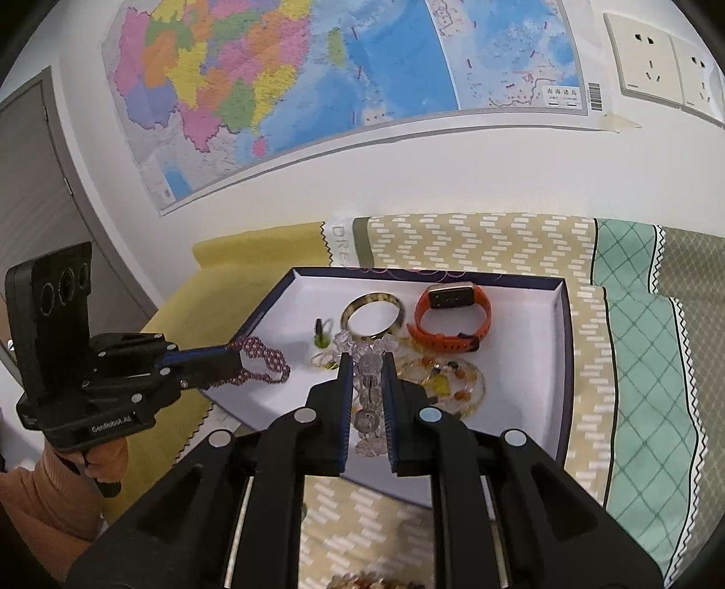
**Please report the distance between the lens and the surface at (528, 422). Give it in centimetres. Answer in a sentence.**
From the lens, the surface at (528, 422) is about 14.8 cm away.

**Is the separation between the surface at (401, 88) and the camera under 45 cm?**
yes

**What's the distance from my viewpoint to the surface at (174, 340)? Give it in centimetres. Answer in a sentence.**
The surface at (174, 340) lies at roughly 36.4 cm from the camera.

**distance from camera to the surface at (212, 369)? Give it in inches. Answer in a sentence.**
The distance between the lens and the surface at (212, 369) is 5.8 in.

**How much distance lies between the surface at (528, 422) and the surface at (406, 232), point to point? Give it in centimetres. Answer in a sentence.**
Measured in 3D, the distance from the surface at (528, 422) to the surface at (406, 232) is 24.1 cm.

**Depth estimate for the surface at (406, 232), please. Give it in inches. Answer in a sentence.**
From the lens, the surface at (406, 232) is about 12.6 in away.

